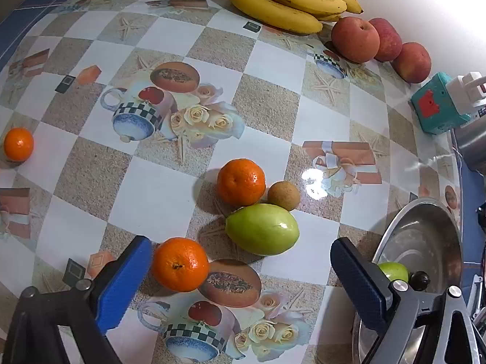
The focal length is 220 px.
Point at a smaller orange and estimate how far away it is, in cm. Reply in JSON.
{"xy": [180, 265], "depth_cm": 13.3}
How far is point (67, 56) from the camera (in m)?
0.19
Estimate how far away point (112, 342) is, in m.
0.13
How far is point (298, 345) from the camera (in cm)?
15.6
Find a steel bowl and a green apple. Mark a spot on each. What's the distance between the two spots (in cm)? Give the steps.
Steel bowl: pixel (422, 237), depth ≈ 21.4 cm
Green apple: pixel (265, 229), depth ≈ 14.9 cm
Offset in the image plane ≈ 23.0 cm
Depth offset = 21.4 − 14.9 = 6.5 cm
Straight-line distance = √(offset in the image plane² + depth offset²) = √(23.0² + 6.5²) = 23.9 cm
